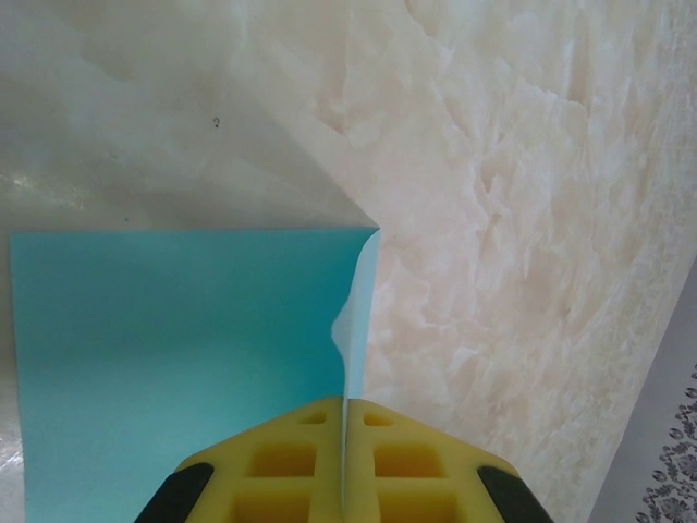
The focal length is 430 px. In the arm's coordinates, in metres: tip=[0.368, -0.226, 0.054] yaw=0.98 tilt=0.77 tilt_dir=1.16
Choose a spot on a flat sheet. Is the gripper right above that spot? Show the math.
Flat sheet: pixel (174, 360)
Where the gripper would land: (252, 357)
Gap right in the picture ≈ -0.021 m
Gap up in the picture ≈ 0.006 m
Picture right, in the arm's axes = (cos(yaw), sin(yaw)) = (cos(0.98), sin(0.98)) = (0.557, 0.830)
Picture up, in the arm's axes = (-sin(yaw), cos(yaw)) = (-0.830, 0.557)
Move = gap right · picture right + gap up · picture up = -0.021 · (0.557, 0.830) + 0.006 · (-0.830, 0.557) = (-0.017, -0.014) m
Target = tip + move = (0.368, -0.226) + (-0.017, -0.014) = (0.351, -0.240) m
Distance to move = √((-0.017)² + (-0.014)²) = 0.022 m
Lined up (within 0.02 m)? 0.022 ≥ 0.02, so no
